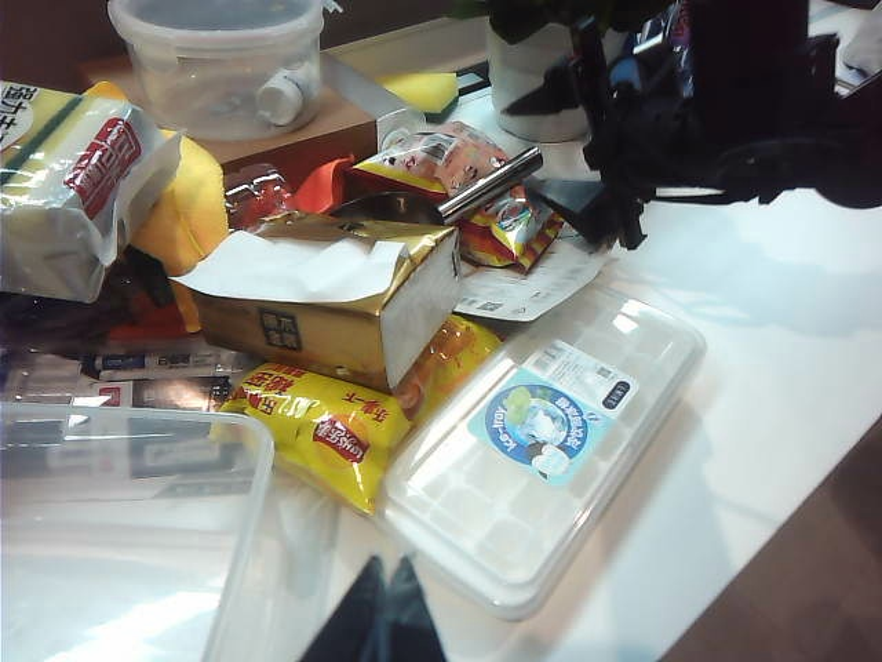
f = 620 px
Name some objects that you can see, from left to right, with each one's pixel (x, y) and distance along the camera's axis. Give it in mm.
clear plastic container: [127, 534]; 366 mm
yellow cloth: [188, 221]; 406 mm
clear plastic container: [208, 69]; 457 mm
red snack bag: [254, 193]; 443 mm
yellow snack bag: [341, 436]; 337 mm
gold tissue box: [374, 341]; 329 mm
yellow sponge: [434, 94]; 719 mm
red snack bag: [437, 164]; 504 mm
yellow snack bag: [460, 345]; 419 mm
clear plastic container: [498, 493]; 352 mm
red snack bag: [516, 231]; 498 mm
white paper receipt: [564, 268]; 491 mm

